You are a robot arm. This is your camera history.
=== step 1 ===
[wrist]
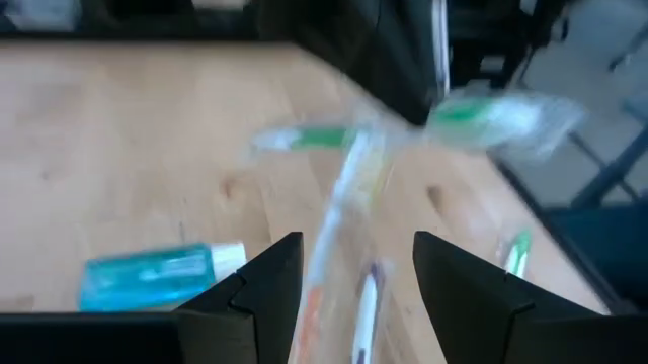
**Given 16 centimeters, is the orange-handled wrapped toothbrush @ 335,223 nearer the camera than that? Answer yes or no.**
No

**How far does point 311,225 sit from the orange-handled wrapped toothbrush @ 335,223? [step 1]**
1.8 centimeters

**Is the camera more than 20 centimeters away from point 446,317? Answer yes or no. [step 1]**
No

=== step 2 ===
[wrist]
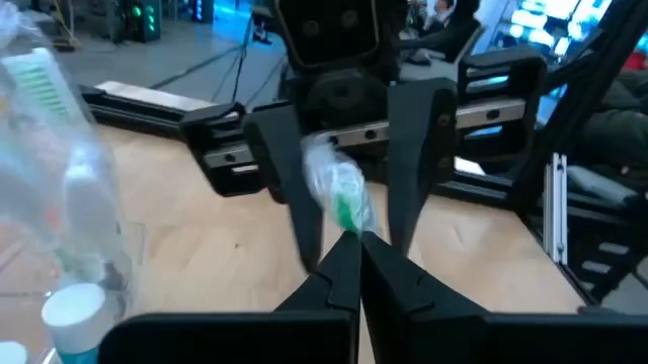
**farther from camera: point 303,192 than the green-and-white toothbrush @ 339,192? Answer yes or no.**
Yes

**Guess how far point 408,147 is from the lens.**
13.6 centimeters

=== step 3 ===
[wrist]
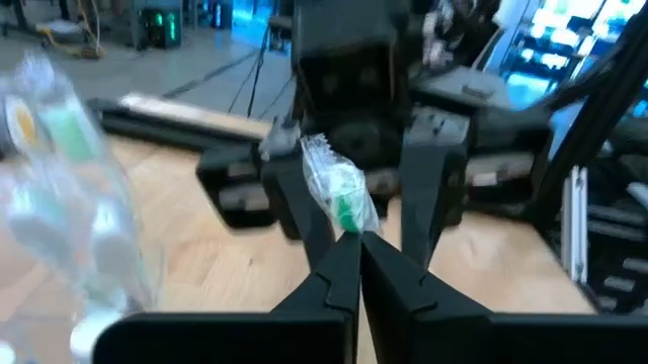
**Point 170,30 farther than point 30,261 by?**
391.3 centimeters

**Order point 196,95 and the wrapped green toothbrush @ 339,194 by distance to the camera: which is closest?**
The wrapped green toothbrush @ 339,194

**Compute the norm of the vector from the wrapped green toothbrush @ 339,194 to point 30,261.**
32.5 centimeters

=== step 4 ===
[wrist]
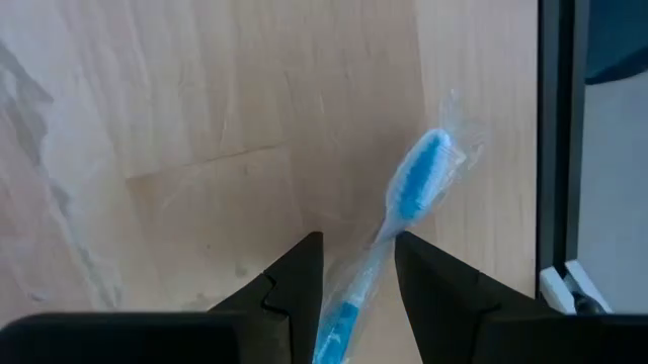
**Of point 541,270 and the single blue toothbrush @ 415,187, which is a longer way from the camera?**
Point 541,270

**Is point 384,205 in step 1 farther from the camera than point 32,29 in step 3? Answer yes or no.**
No

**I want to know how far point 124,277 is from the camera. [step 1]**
18.2 centimeters

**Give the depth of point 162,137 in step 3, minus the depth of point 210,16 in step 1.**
12.1 centimeters

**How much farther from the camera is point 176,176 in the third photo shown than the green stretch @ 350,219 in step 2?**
33.9 centimeters

